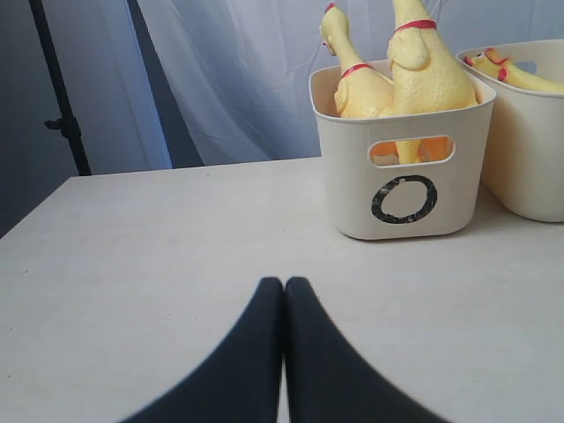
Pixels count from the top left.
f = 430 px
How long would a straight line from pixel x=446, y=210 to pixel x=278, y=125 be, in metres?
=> I get 0.501 metres.
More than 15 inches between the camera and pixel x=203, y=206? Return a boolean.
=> true
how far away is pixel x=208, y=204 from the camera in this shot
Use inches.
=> Somewhere near 23.4 inches.
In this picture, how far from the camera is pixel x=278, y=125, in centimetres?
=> Approximately 89.1 centimetres.
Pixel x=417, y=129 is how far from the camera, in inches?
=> Roughly 15.6 inches.
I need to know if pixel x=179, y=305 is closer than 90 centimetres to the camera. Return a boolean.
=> true
